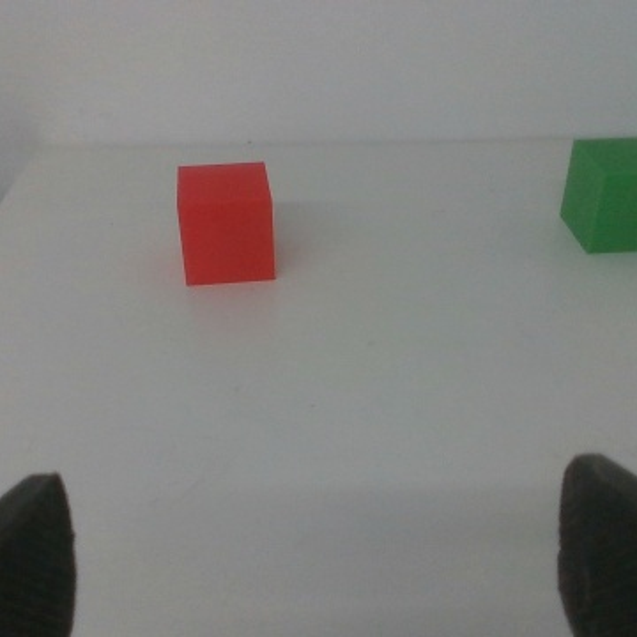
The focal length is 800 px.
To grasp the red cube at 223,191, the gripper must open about 5 centimeters.
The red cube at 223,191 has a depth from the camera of 44 centimeters.
